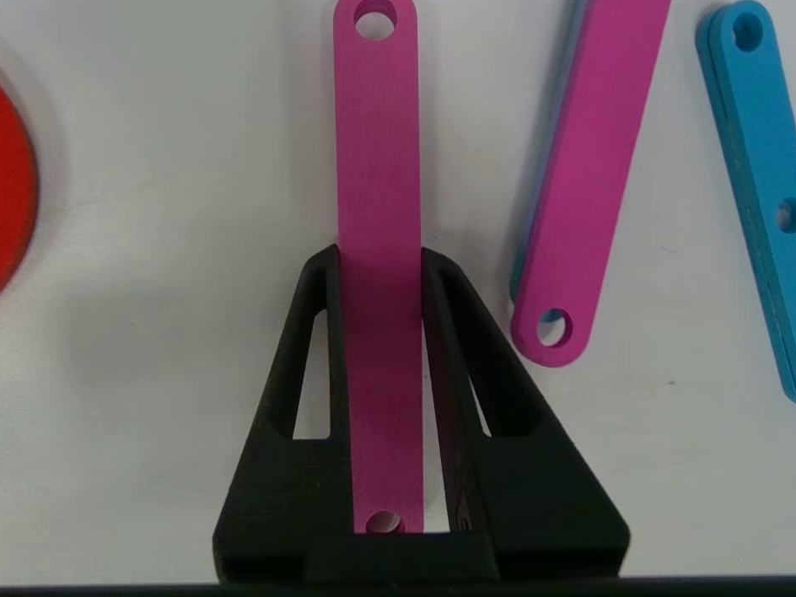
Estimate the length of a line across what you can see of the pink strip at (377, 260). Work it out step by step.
Physical span ~ 1.6 cm
Opposite edges: (341, 261), (420, 259)
Apparent span = sqrt((420 - 341)**2 + (261 - 259)**2) = 79 px
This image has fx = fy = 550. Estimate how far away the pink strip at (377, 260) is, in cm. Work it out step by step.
Depth = focal length * physical span / apparent span = 550 * 1.6 / 79 = 11.1 cm
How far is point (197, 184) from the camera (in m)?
0.120
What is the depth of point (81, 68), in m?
0.114
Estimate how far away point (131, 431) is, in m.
0.119
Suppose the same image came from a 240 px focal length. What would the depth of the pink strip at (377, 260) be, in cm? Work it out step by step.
Depth = focal length * physical span / apparent span = 240 * 1.6 / 79 = 4.9 cm
